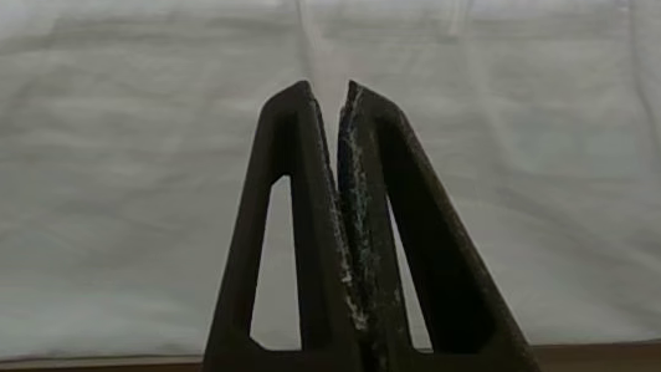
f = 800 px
Q1. Give an estimate of the distance between the mattress near column 101, row 166 and the spot at pixel column 445, row 123. In cm, please.
A1. ~17.1 cm

Q2. Give me the range from the camera to the mattress near column 101, row 166. In cm, please.
A2. ~39.7 cm

Q3. the spot at pixel column 34, row 164 further than 20 cm from cam
A3. Yes

Q4. What's the range from the camera to the spot at pixel column 567, row 368 (cm)?
A4. ~74.8 cm

